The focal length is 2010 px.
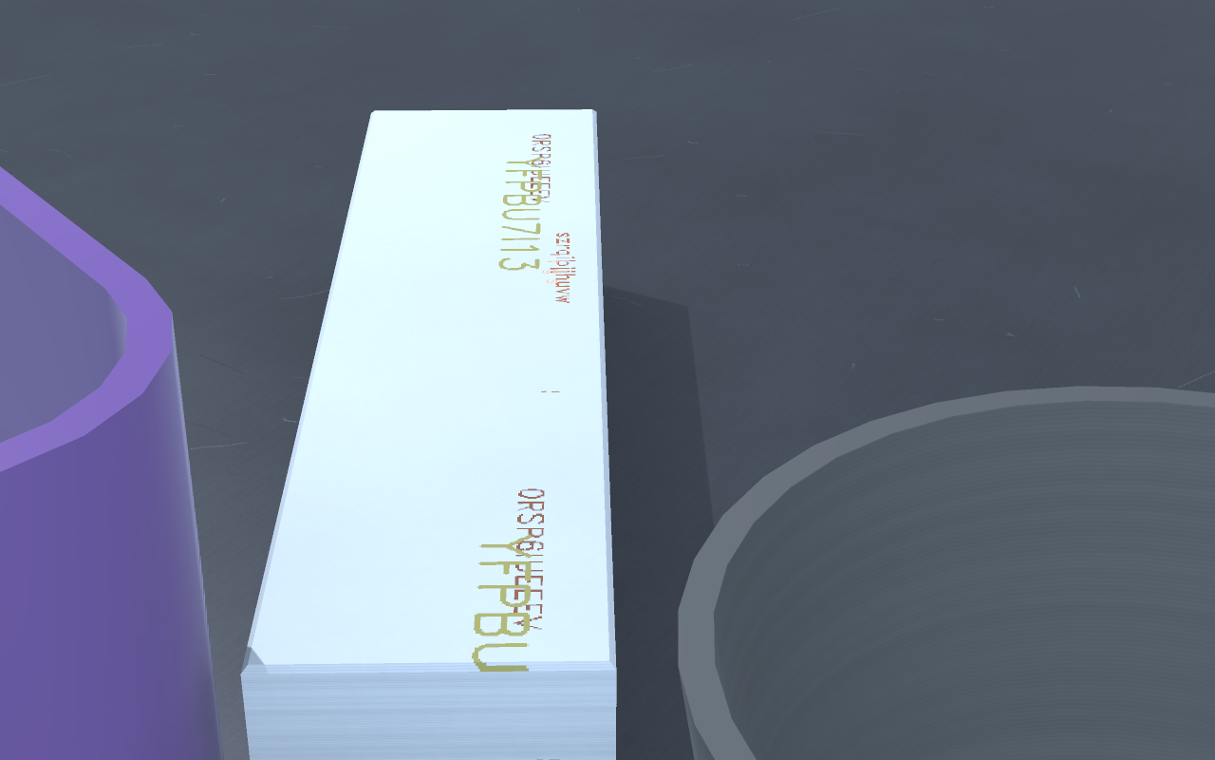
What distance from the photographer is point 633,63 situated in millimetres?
536

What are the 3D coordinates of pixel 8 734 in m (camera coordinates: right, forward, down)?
(-0.064, 0.216, 0.038)

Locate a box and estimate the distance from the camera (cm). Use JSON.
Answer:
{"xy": [450, 463], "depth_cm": 28.1}

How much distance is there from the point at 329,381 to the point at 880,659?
124mm

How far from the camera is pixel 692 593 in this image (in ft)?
0.564

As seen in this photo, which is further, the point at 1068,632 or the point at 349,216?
the point at 349,216

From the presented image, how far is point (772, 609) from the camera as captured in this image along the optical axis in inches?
7.35

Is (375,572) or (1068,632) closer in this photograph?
(1068,632)

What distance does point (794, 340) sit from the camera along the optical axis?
397 mm

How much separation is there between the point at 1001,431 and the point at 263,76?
361 millimetres

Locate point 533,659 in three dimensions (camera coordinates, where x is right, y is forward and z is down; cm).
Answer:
(-0.9, 24.1, 3.3)

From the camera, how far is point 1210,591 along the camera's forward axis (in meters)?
0.206

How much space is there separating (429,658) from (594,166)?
153mm

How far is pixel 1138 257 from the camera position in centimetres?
43.0

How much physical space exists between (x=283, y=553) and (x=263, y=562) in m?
0.069

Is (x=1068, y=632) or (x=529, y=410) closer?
(x=1068, y=632)

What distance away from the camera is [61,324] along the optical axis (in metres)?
0.256

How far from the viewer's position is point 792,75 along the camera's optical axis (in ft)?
1.732
